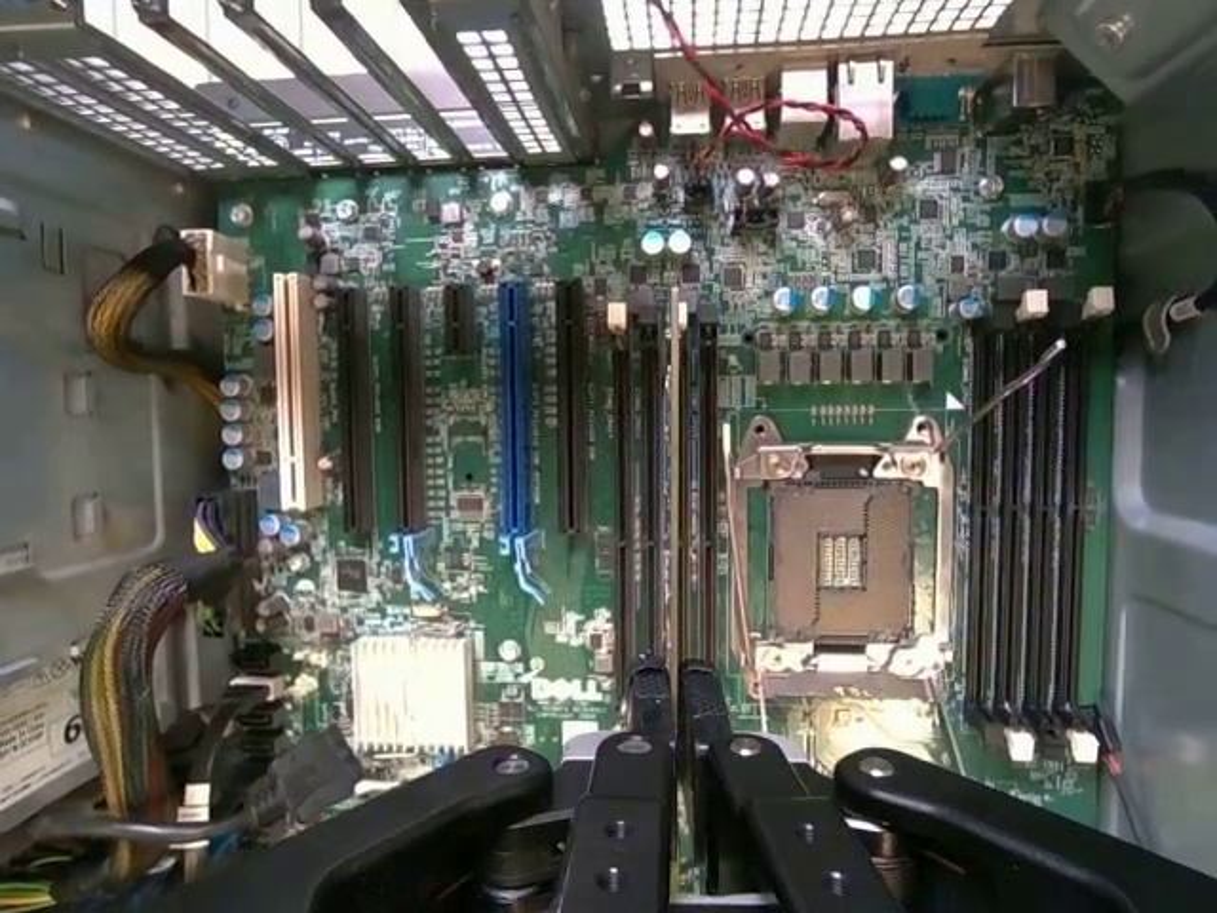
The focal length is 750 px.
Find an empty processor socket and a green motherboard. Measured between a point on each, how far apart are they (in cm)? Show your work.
Empty processor socket: at (837, 562), depth: about 26.7 cm
Green motherboard: at (457, 476), depth: about 28.1 cm
Gap in the image plane: about 14.2 cm
Depth gap = 28.1 - 26.7 = 1.4 cm
Total distance = sqrt(gap in the image plane^2 + depth gap^2) = sqrt(14.2^2 + 1.4^2) = 14.3 cm
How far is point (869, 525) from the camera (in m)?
0.265
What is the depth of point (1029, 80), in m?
0.229
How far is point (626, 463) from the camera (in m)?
0.271
